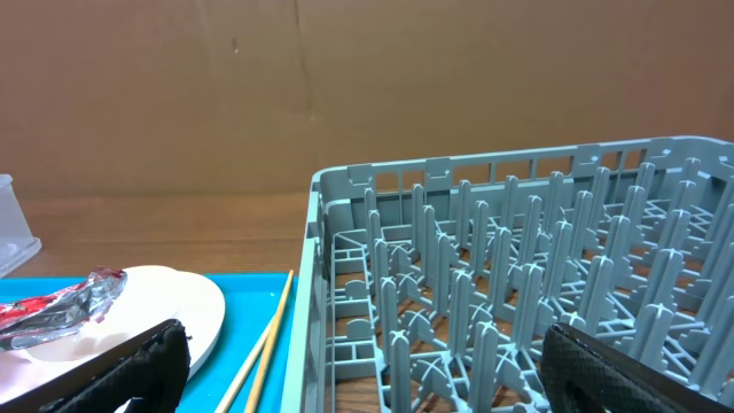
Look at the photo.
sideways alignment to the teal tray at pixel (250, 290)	Left 12.5 centimeters.
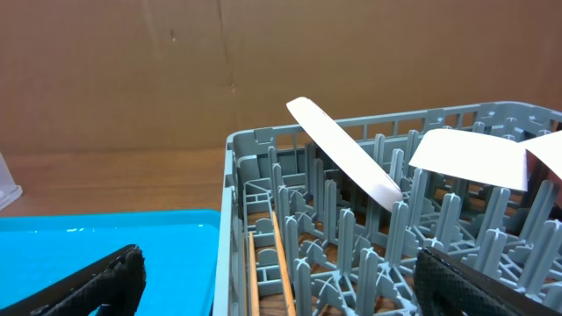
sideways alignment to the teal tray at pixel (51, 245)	Left 30.9 centimeters.
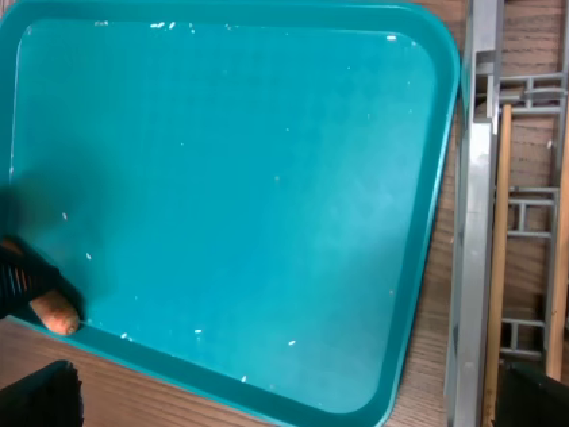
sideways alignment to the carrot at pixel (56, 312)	Left 20.7 centimeters.
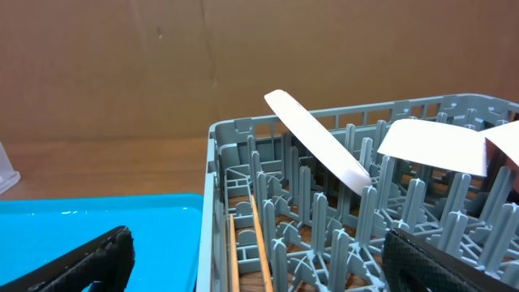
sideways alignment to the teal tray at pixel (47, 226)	Left 30.8 centimeters.
